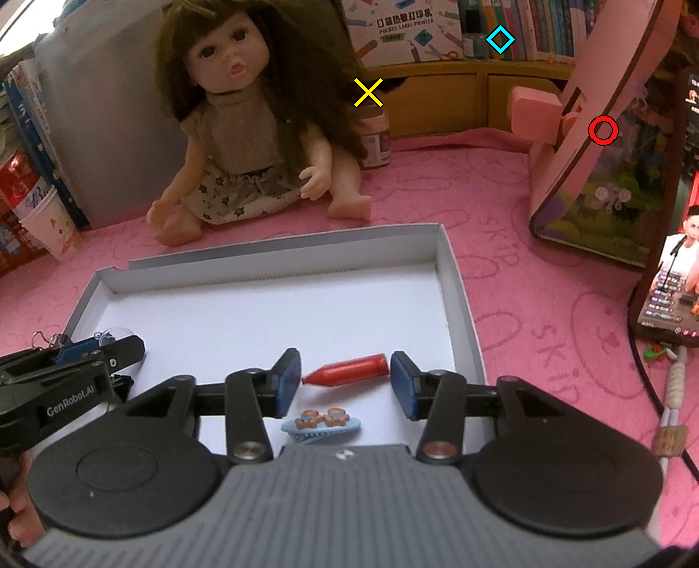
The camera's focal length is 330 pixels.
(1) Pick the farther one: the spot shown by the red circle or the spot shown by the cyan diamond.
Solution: The spot shown by the cyan diamond
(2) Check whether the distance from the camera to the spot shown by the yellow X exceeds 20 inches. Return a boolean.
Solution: False
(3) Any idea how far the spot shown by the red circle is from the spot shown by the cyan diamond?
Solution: 8.4 inches
